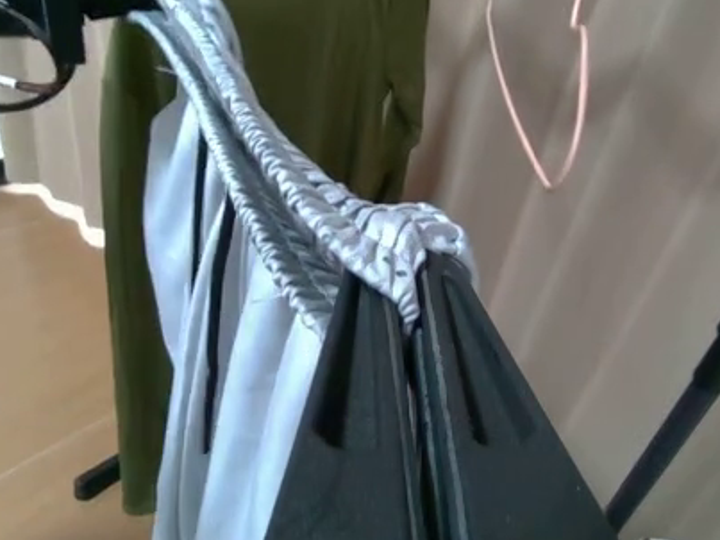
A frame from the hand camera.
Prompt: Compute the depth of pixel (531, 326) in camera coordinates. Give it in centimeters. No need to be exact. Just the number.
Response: 83

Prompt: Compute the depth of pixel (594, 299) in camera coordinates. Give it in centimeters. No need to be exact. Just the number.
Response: 76

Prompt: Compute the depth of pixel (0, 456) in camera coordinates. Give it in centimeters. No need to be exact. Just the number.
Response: 105

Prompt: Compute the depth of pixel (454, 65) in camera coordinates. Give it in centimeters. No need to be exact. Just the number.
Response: 71

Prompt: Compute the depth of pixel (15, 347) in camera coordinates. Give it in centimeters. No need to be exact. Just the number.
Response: 125

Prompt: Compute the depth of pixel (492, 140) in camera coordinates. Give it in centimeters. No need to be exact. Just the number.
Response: 74

